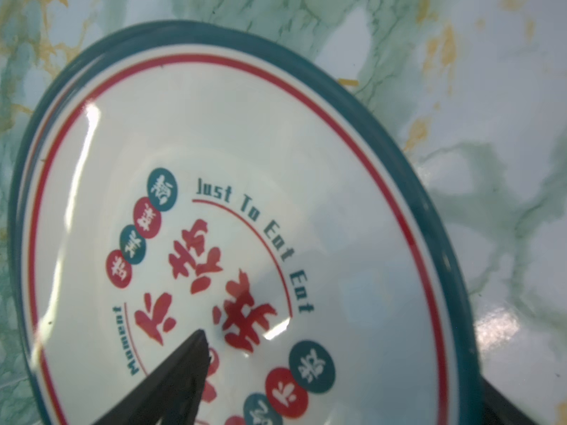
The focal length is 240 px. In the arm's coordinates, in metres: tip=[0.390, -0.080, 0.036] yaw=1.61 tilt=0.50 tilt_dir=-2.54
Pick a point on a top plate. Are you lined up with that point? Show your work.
Top plate: at (225, 205)
Spot straight below the gripper: (310, 339)
Gap right in the image ≈ -0.038 m
Gap up in the image ≈ 0.051 m
Image right, in the arm's axes = (cos(yaw), sin(yaw)) = (cos(1.61), sin(1.61)) = (-0.039, 0.999)
Image up, in the arm's axes = (-sin(yaw), cos(yaw)) = (-0.999, -0.039)
Move = gap right × image right + gap up × image up = -0.038 × (-0.039, 0.999) + 0.051 × (-0.999, -0.039) = (-0.049, -0.040) m
New position = tip + move = (0.390, -0.080) + (-0.049, -0.040) = (0.341, -0.120) m
Distance to move = √((-0.049)² + (-0.040)²) = 0.063 m
Lined up (within 0.02 m)? 0.063 ≥ 0.02, so no
